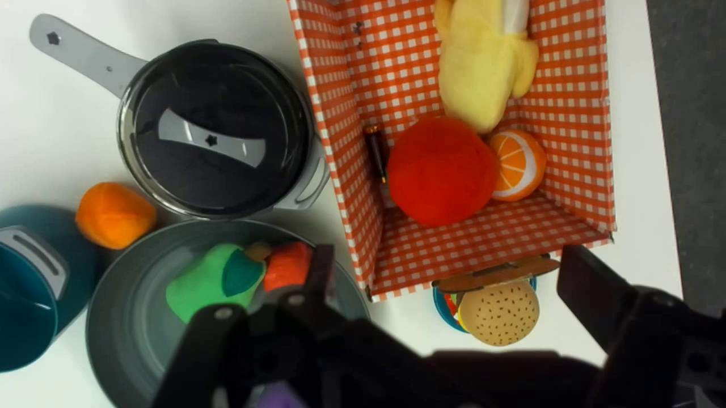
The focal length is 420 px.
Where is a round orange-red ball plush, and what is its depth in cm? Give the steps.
Pixel: (442, 169)
Edge pixels: (403, 131), (476, 212)
Size in the image = √((476 - 403)² + (212 - 131)²) = 109 px
True size ≈ 8.1 cm
Depth = focal length × true size / size in the image = 420 × 8.1 / 109 = 31.2 cm
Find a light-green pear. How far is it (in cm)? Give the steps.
Pixel: (205, 283)
Edge pixels: (179, 319), (250, 260)
Size in the image = √((250 - 179)² + (319 - 260)²) = 92 px
True size ≈ 7.3 cm
Depth = focal length × true size / size in the image = 420 × 7.3 / 92 = 33.3 cm
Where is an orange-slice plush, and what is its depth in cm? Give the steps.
Pixel: (519, 164)
Edge pixels: (515, 130), (520, 199)
Size in the image = √((520 - 515)² + (199 - 130)²) = 69 px
True size ≈ 5.4 cm
Depth = focal length × true size / size in the image = 420 × 5.4 / 69 = 32.9 cm
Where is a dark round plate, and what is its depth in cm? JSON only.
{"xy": [136, 317], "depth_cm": 38.6}
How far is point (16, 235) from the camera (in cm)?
29.1
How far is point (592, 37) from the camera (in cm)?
25.1
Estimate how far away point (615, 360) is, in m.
0.08
